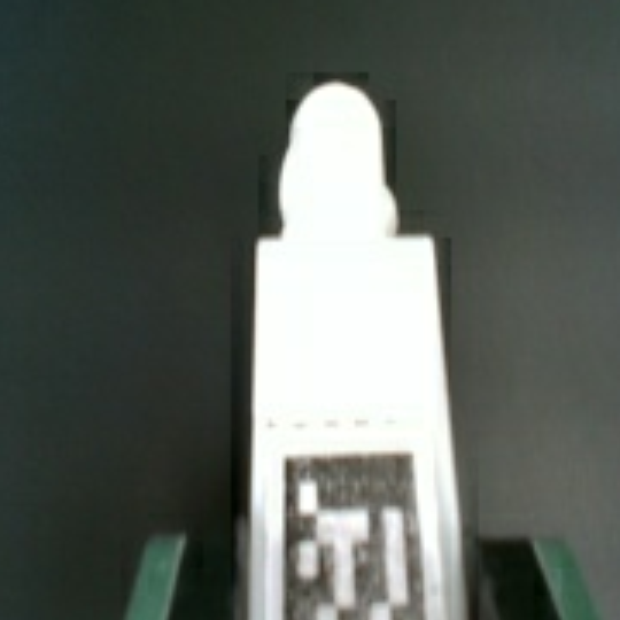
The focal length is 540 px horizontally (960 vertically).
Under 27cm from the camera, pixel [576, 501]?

Yes.

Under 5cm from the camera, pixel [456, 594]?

No.

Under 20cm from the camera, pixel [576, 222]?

Yes.

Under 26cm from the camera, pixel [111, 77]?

Yes.

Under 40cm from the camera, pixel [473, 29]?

Yes.

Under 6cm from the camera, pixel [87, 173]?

No.

